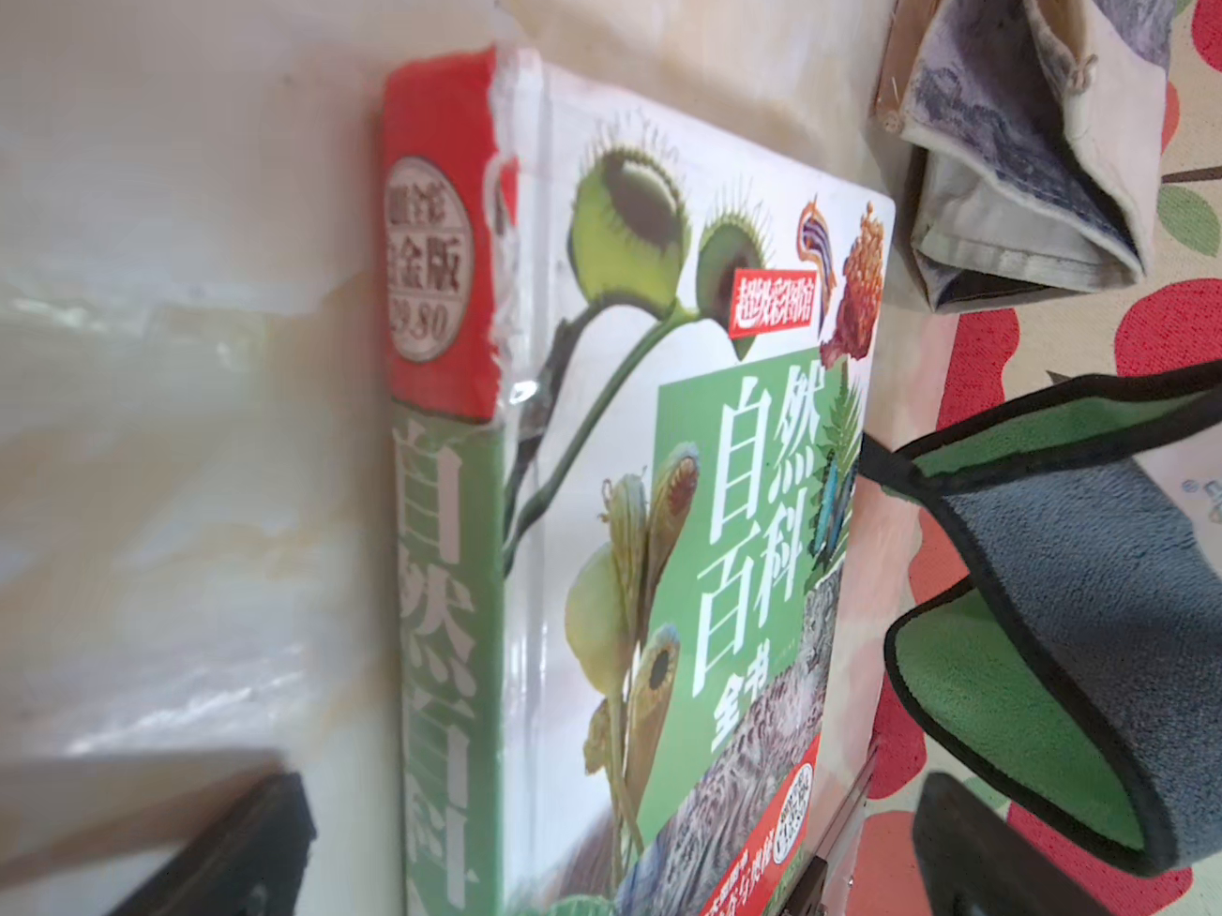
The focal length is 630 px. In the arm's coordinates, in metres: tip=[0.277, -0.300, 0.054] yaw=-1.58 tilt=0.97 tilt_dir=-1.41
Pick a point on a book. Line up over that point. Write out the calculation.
Book: at (637, 277)
Where the gripper would land: (545, 759)
Offset right in the picture ≈ 0.023 m
Offset up in the picture ≈ 0.070 m
Picture right, in the arm's axes = (cos(yaw), sin(yaw)) = (cos(-1.58), sin(-1.58)) = (-0.009, -1.000)
Picture up, in the arm's axes = (-sin(yaw), cos(yaw)) = (1.000, -0.009)
Move = offset right · picture right + offset up · picture up = 0.023 · (-0.009, -1.000) + 0.070 · (1.000, -0.009) = (0.070, -0.024) m
Goal = tip + move = (0.277, -0.300) + (0.070, -0.024) = (0.347, -0.324) m
Length of the move = √(0.070² + (-0.024)²) = 0.074 m
Lined up before the move (within 0.02 m)? 0.074 ≥ 0.02, so no
